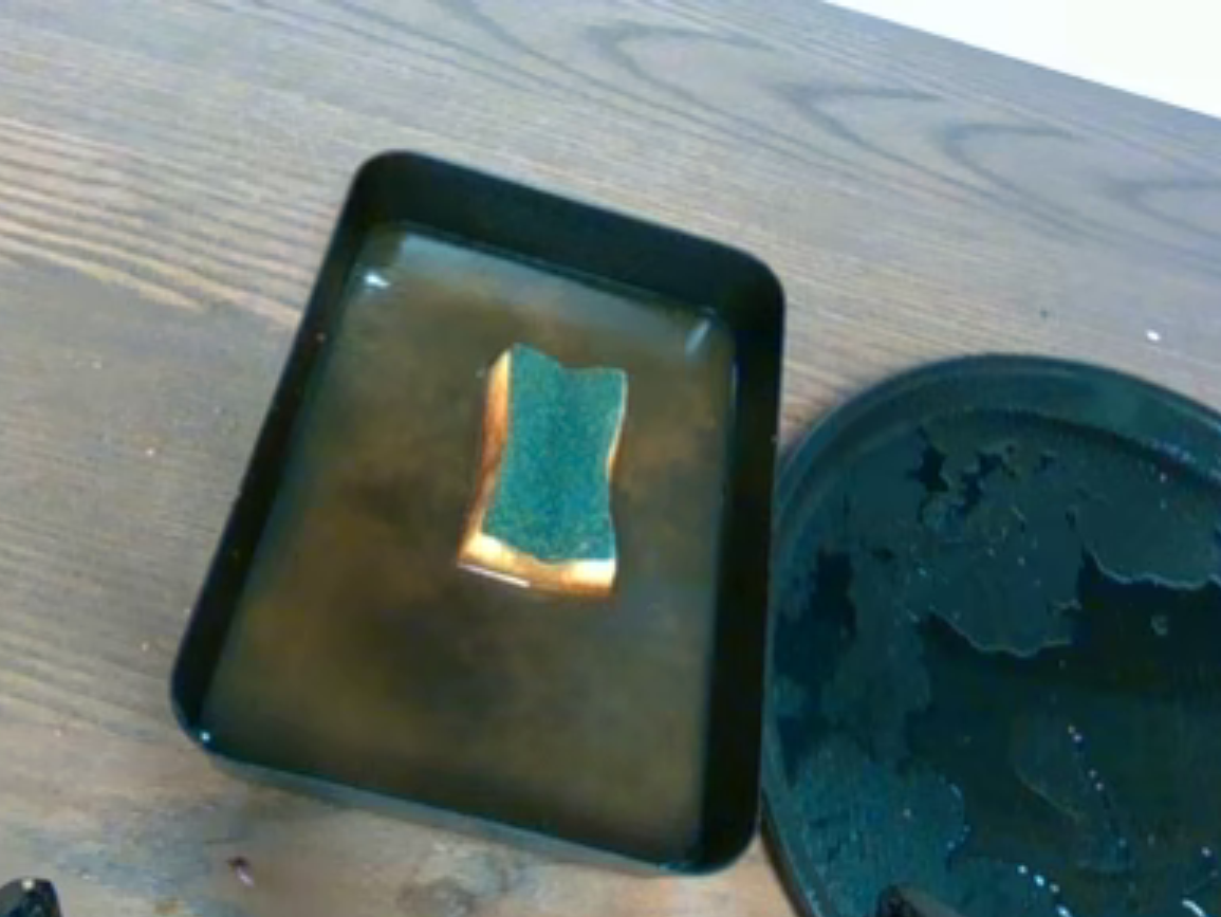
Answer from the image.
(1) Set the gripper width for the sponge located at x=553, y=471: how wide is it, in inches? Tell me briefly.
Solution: Maybe 1.9 inches.
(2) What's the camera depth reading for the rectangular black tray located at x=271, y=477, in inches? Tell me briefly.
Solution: It's roughly 15.0 inches from the lens.
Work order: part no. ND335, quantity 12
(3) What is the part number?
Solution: ND335
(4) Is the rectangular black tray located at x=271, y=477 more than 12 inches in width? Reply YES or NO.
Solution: NO
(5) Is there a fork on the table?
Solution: No, there is no fork in view.
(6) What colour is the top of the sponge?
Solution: Bluish green
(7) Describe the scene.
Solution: A dark rectangular tray holding murky brown liquid sits on a wood-grain surface, with a green-topped sponge in it. To its right is a round dark pan or tray, partly out of view, with wet patches and droplets on it.
